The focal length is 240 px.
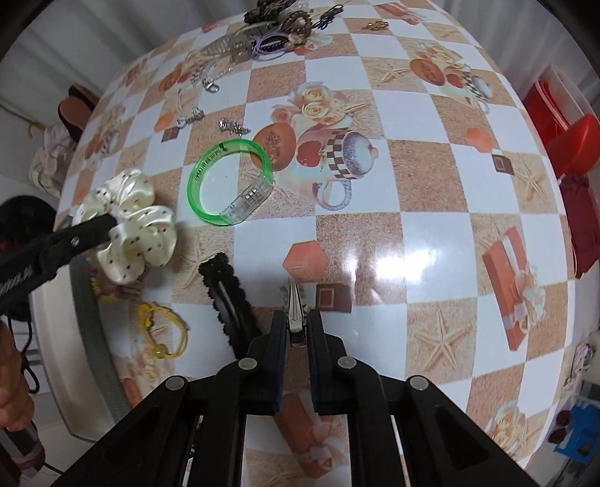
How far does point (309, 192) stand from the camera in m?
0.179

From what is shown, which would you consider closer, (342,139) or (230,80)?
(342,139)

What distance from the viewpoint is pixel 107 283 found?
199mm

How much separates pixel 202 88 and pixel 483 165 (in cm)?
31.9

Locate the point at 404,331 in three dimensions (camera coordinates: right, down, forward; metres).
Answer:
(0.074, 0.061, 0.147)

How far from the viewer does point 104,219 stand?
11.7 cm

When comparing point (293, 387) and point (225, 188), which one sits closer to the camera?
point (293, 387)

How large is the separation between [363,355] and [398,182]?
0.131 m

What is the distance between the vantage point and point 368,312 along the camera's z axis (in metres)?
0.155

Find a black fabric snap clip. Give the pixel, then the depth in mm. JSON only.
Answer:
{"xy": [228, 300], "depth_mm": 166}

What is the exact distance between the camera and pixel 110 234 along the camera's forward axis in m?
0.115

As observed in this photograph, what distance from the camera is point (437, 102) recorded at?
0.580 feet

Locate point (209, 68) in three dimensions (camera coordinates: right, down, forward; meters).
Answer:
(-0.121, -0.242, 0.242)

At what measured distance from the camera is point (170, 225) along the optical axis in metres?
0.142

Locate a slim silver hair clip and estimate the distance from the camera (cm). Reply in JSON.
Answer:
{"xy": [295, 309], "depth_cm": 13.0}

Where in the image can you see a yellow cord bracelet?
[162,331]

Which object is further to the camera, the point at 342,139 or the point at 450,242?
the point at 342,139

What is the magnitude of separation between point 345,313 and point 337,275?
27 mm

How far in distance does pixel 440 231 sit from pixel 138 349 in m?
0.290

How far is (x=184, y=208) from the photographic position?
0.197 metres
